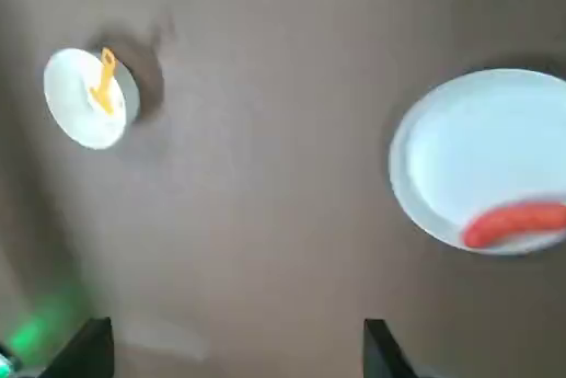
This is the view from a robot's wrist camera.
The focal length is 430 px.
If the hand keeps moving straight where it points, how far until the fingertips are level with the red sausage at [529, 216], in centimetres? Something like 23.2 centimetres.
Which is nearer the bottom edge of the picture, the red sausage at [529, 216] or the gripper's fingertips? The gripper's fingertips are nearer the bottom of the picture than the red sausage at [529, 216].
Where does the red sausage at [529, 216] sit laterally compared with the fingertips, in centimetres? About 25.1 centimetres to the right, I think.
